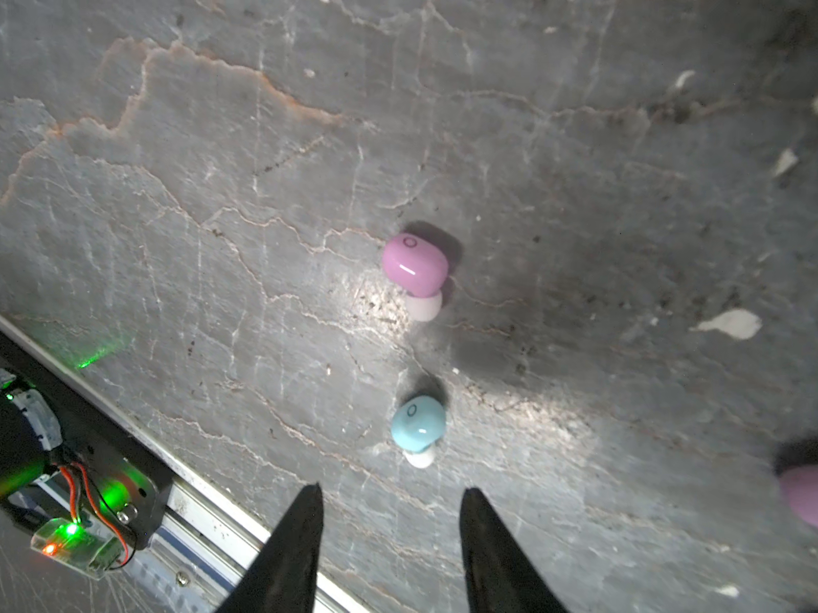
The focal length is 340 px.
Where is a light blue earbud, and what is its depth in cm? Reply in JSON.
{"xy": [418, 420], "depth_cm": 12.0}
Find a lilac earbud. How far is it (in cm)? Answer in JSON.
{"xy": [415, 262], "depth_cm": 10.3}
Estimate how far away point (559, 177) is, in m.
0.10
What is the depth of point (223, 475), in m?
0.18
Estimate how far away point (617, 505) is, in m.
0.12
